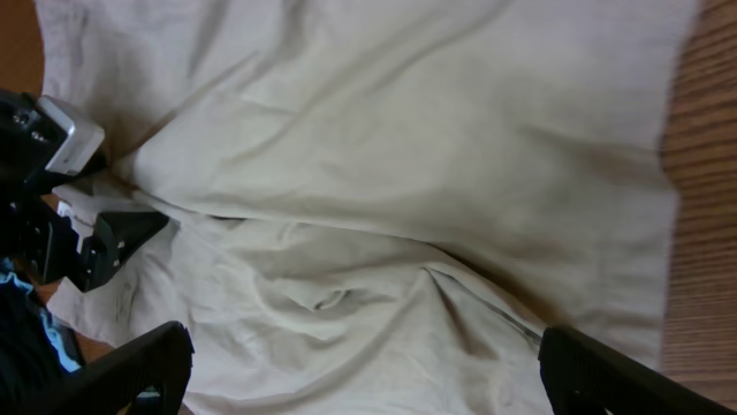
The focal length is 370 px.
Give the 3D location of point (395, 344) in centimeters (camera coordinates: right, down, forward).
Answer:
(2.4, 10.9, 29.5)

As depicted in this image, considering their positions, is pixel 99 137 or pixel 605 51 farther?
pixel 99 137

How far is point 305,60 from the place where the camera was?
0.913 feet

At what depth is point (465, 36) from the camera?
0.232m

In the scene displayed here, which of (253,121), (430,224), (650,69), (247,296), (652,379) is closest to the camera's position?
(652,379)

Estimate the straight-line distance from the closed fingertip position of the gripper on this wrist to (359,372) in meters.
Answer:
0.243

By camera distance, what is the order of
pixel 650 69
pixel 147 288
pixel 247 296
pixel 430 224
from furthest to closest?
pixel 147 288 → pixel 247 296 → pixel 430 224 → pixel 650 69

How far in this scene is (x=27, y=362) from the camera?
0.519 m

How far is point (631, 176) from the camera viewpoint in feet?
0.709

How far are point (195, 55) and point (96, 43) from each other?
12.8cm

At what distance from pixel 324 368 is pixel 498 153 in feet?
0.753

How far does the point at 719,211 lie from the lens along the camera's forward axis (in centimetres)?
20.4

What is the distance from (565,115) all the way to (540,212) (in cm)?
6.1

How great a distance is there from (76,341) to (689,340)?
2.214 feet

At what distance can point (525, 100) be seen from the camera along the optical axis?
228 millimetres

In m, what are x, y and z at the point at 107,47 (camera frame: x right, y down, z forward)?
(-0.248, -0.152, 0.356)

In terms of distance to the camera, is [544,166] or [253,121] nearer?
[544,166]

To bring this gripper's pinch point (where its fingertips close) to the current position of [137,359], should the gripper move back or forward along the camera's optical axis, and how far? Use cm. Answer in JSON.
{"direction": "back", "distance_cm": 2.1}

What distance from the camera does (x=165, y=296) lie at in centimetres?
38.5

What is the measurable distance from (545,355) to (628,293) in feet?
0.598

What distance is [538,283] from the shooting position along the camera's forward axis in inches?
9.90

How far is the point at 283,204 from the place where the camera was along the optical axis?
31.3 cm

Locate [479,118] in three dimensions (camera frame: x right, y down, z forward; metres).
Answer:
(0.074, -0.057, 0.241)

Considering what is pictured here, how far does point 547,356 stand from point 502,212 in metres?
0.167

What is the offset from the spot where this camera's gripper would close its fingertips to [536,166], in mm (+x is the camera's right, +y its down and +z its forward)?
(108, -60, 140)

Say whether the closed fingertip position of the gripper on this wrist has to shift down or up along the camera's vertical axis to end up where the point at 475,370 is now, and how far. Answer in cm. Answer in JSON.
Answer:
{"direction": "down", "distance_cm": 8.6}

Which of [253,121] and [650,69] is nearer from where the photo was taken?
[650,69]
